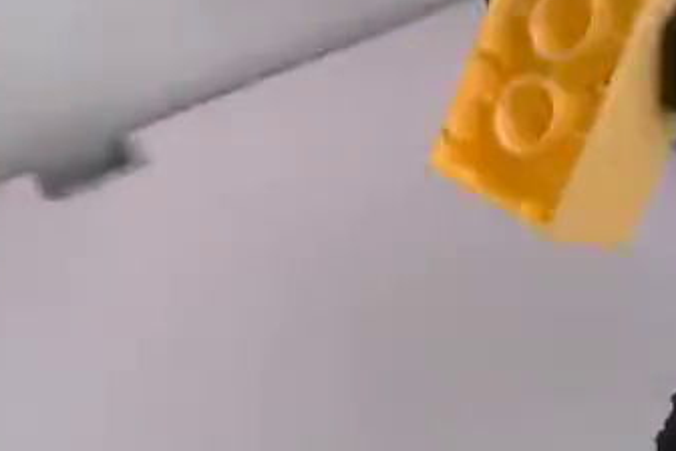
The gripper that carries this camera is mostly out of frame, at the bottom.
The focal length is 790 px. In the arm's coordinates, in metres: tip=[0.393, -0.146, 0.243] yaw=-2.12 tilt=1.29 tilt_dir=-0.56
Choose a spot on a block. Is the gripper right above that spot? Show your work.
Block: at (556, 129)
Going straight down, the gripper lands: below the image
Error right in the image ≈ 0.039 m
Error up in the image ≈ 0.043 m
Image right, in the arm's axes = (cos(yaw), sin(yaw)) = (cos(-2.12), sin(-2.12)) = (-0.522, -0.853)
Image up, in the arm's axes = (-sin(yaw), cos(yaw)) = (0.853, -0.522)
Move = error right · image right + error up · image up = 0.039 · (-0.522, -0.853) + 0.043 · (0.853, -0.522) = (0.016, -0.056) m
Target = tip + move = (0.393, -0.146) + (0.016, -0.056) = (0.409, -0.202) m
Distance to move = √(0.016² + (-0.056)²) = 0.058 m
Lined up (within 0.02 m)? 0.058 ≥ 0.02, so no
